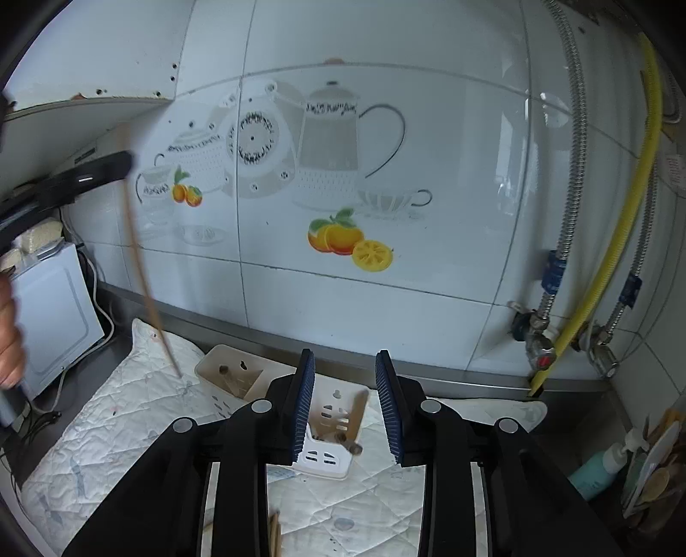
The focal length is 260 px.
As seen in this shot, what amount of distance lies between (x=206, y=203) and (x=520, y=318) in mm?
437

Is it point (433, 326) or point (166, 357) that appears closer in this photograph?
point (433, 326)

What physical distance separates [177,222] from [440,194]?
368mm

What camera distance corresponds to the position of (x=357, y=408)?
269 mm

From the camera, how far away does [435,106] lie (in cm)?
20.6

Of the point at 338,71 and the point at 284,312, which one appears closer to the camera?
the point at 338,71

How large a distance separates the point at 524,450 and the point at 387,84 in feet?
0.98

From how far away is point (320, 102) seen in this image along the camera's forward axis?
0.751 ft

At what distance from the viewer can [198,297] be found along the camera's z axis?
1.301 ft

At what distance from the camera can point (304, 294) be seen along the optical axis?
341mm

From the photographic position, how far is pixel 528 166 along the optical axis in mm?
205

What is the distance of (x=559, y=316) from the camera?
263mm

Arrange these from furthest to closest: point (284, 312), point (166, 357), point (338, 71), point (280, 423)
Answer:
point (166, 357) > point (284, 312) > point (338, 71) > point (280, 423)

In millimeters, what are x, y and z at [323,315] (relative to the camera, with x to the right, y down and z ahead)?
(-24, 32, 349)

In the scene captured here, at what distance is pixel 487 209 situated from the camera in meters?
0.24

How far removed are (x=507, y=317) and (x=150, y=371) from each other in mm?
615

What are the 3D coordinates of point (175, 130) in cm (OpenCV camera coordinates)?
(-24.1, -23.2, 27.1)
